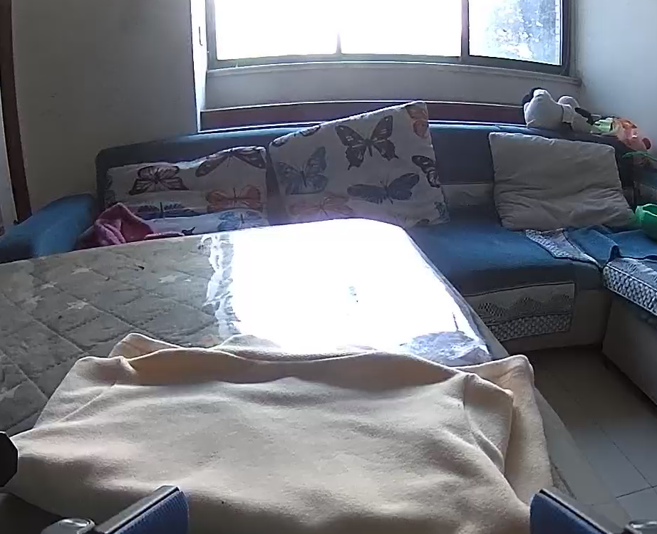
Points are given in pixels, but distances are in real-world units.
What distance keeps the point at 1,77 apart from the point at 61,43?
1.013 ft

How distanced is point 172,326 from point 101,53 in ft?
6.417

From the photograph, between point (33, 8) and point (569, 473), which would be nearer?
point (569, 473)

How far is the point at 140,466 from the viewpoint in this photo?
218 mm

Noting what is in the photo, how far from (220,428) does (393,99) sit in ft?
8.825

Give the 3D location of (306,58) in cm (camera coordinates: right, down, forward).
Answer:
(-12.5, -112.4, 268.9)

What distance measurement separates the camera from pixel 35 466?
0.208 m

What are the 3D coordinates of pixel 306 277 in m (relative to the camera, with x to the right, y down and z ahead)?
(-0.021, 0.010, 0.525)

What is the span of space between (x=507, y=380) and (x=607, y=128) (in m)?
2.414

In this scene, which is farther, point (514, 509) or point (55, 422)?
point (55, 422)

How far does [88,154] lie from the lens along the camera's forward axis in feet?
6.675

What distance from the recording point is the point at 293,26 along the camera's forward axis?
270.1cm

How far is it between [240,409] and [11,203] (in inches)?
180.11

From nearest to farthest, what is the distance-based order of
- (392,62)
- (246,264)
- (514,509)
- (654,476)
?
(514,509) → (246,264) → (654,476) → (392,62)

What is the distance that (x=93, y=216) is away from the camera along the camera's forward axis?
1.832 m

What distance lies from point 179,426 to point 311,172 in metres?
1.749

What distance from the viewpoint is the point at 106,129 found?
79.67 inches

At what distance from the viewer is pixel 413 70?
2710mm

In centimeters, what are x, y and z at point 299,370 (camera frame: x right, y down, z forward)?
(-1.7, 5.9, 29.8)

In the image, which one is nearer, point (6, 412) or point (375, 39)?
point (6, 412)

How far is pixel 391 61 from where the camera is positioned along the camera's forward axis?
2.704 m

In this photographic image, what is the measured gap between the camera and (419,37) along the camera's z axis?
280.0cm

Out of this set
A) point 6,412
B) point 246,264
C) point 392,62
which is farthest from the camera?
point 392,62
